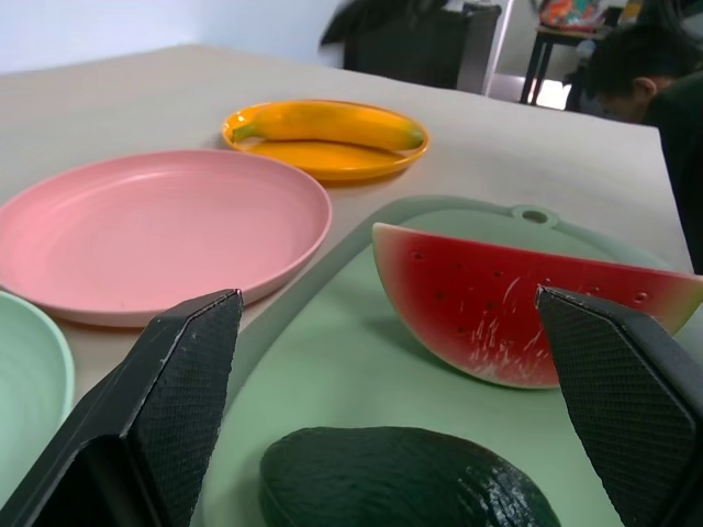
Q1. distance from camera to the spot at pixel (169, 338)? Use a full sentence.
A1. The range from the camera to the spot at pixel (169, 338) is 70 mm.

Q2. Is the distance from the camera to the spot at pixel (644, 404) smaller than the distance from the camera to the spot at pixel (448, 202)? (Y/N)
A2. Y

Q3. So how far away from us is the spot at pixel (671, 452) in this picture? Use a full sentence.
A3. The spot at pixel (671, 452) sits 60 mm from the camera.

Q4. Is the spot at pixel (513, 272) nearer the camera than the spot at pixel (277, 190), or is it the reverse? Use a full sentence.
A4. Between the spot at pixel (513, 272) and the spot at pixel (277, 190), the lens is nearest to the spot at pixel (513, 272).

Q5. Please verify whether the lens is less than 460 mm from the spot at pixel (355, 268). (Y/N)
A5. Y

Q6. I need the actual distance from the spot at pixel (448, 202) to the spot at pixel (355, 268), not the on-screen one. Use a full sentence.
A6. As the crow flies, the spot at pixel (448, 202) to the spot at pixel (355, 268) is 130 mm.

